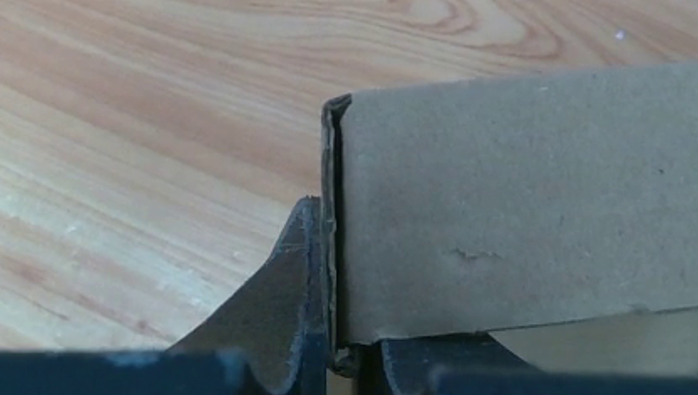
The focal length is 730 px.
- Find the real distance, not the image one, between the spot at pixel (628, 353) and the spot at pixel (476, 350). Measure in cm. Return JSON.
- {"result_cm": 15.2}
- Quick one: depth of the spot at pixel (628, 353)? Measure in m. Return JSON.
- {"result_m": 0.213}
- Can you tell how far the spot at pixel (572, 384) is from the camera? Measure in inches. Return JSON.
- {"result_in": 1.3}
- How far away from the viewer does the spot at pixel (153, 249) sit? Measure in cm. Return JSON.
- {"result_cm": 21.9}
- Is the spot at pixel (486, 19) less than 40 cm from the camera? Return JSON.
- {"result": true}
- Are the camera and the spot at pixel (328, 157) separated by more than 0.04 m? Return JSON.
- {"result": true}
